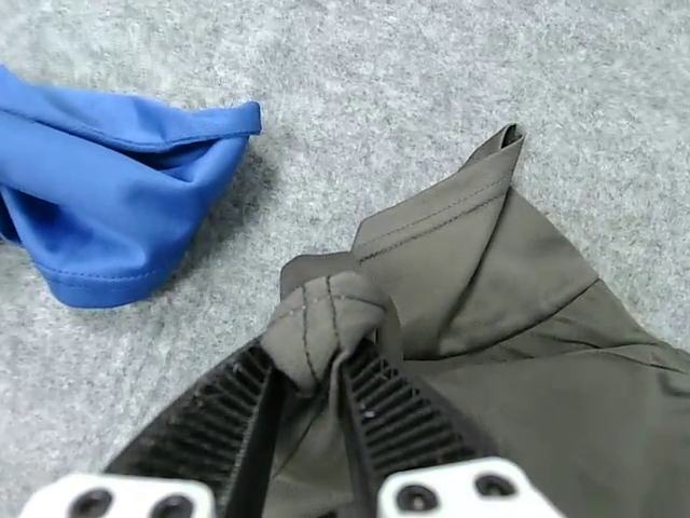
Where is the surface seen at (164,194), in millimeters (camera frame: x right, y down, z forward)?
(-63, -22, 186)

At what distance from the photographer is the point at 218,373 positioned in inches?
4.18

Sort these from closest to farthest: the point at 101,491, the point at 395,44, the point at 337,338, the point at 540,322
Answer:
the point at 101,491 → the point at 337,338 → the point at 540,322 → the point at 395,44

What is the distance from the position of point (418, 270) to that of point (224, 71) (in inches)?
5.41

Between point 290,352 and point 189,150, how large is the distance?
4.74 inches

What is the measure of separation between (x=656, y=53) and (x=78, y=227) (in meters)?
0.294

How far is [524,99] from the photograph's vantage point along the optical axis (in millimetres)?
249

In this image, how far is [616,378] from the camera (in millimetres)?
208

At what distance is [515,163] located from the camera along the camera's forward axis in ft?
0.770

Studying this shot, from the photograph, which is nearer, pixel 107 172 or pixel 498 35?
pixel 107 172

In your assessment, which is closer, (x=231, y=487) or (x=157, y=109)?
(x=231, y=487)

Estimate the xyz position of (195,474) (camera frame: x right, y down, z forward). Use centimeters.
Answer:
(-2.2, 3.6, 8.0)

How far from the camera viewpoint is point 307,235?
0.734ft

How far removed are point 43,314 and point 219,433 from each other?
16.2cm

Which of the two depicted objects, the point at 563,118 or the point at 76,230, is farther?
the point at 563,118

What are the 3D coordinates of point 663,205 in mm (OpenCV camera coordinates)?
(161, -23, 239)

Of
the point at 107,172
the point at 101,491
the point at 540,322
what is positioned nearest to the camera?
the point at 101,491

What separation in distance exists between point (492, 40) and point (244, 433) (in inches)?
9.52

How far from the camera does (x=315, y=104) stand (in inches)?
9.59

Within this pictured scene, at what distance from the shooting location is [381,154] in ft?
0.784

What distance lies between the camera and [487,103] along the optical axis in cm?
24.8

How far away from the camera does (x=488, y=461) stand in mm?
77

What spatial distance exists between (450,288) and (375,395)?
0.128 meters
